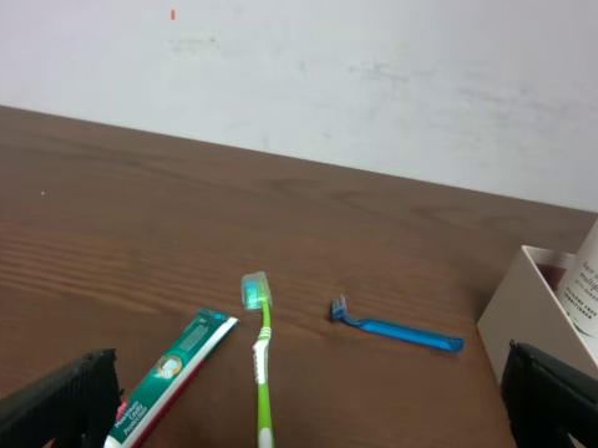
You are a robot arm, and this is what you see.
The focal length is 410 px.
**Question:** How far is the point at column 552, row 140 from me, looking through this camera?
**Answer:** 0.578 m.

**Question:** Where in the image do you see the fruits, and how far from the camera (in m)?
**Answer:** Can't see any fruits.

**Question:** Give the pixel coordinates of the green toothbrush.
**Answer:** column 264, row 362

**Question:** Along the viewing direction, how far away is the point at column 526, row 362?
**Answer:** 0.082 m.

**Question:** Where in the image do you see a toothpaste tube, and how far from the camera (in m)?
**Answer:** column 170, row 375, 0.252 m

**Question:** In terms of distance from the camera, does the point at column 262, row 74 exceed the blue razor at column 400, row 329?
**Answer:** Yes.

